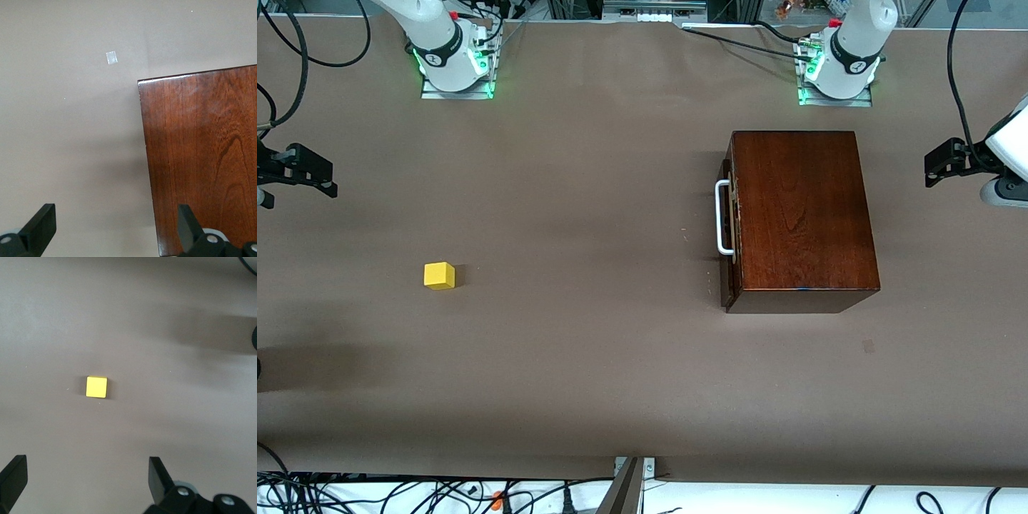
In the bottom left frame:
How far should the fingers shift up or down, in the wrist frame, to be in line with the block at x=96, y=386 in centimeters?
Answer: 1.6 centimetres up
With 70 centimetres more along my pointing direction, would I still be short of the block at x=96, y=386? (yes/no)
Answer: no
